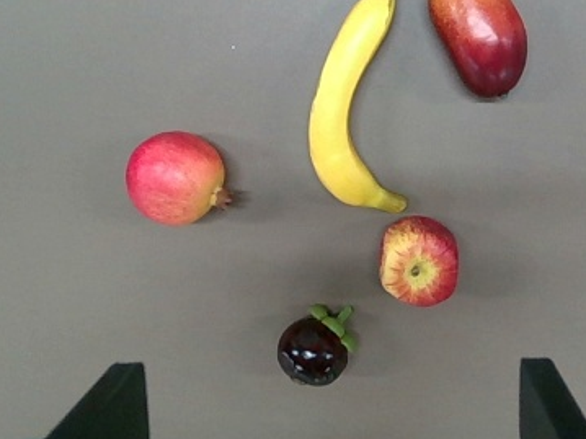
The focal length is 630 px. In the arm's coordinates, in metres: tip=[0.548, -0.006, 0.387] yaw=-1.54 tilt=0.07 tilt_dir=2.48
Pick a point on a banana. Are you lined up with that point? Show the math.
Banana: at (345, 173)
Going straight down, the gripper lands at: (386, 142)
Gap right in the image ≈ -0.034 m
Gap up in the image ≈ -0.020 m
Image right, in the arm's axes = (cos(yaw), sin(yaw)) = (cos(-1.54), sin(-1.54)) = (0.031, -1.000)
Image up, in the arm's axes = (-sin(yaw), cos(yaw)) = (1.000, 0.031)
Move = gap right × image right + gap up × image up = -0.034 × (0.031, -1.000) + (-0.020) × (1.000, 0.031) = (-0.021, 0.033) m
Goal = tip + move = (0.548, -0.006) + (-0.021, 0.033) = (0.527, 0.027) m
Length of the move = √((-0.021)² + 0.033²) = 0.039 m
Lined up (within 0.02 m)? 0.039 ≥ 0.02, so no
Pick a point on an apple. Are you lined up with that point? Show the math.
Apple: at (417, 250)
Going straight down, the gripper lands at: (386, 142)
Gap right in the image ≈ 0.025 m
Gap up in the image ≈ -0.079 m
Image right, in the arm's axes = (cos(yaw), sin(yaw)) = (cos(-1.54), sin(-1.54)) = (0.031, -1.000)
Image up, in the arm's axes = (-sin(yaw), cos(yaw)) = (1.000, 0.031)
Move = gap right × image right + gap up × image up = 0.025 × (0.031, -1.000) + (-0.079) × (1.000, 0.031) = (-0.078, -0.027) m
Goal = tip + move = (0.548, -0.006) + (-0.078, -0.027) = (0.470, -0.033) m
Length of the move = √((-0.078)² + (-0.027)²) = 0.083 m
Lined up (within 0.02 m)? 0.083 ≥ 0.02, so no
